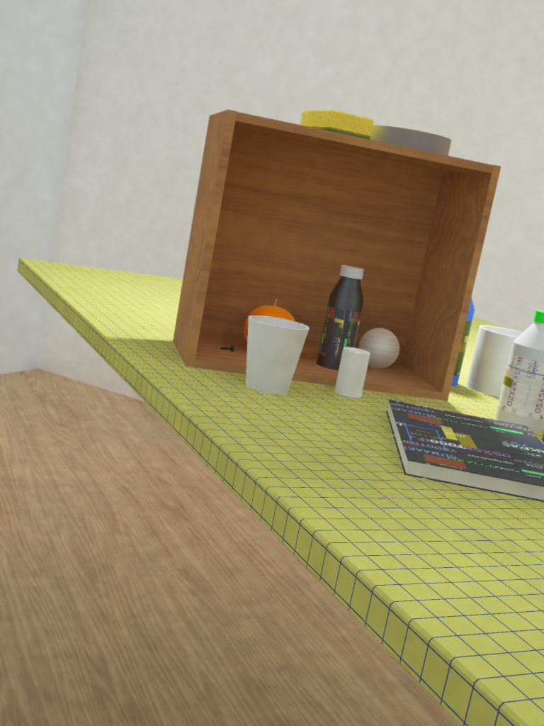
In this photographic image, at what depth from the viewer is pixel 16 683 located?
1.843 m

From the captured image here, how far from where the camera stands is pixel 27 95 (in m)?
3.970

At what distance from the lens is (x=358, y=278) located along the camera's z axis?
1136mm

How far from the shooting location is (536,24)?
3334 mm

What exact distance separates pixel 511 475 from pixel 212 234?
45.1 centimetres

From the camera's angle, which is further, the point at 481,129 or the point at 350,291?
the point at 481,129

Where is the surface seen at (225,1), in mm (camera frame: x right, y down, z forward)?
(-208, -1620, 3868)

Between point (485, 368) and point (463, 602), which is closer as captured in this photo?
point (463, 602)

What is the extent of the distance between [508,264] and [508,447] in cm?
272.3

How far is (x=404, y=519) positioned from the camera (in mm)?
660

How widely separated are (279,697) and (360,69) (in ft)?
8.630

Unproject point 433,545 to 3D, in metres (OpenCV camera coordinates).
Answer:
(0.116, 0.130, 0.617)

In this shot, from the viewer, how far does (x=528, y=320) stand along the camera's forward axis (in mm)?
3457

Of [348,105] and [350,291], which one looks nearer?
[350,291]

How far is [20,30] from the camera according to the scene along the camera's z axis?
12.562 ft

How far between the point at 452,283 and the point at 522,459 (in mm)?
360

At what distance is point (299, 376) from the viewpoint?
1083mm
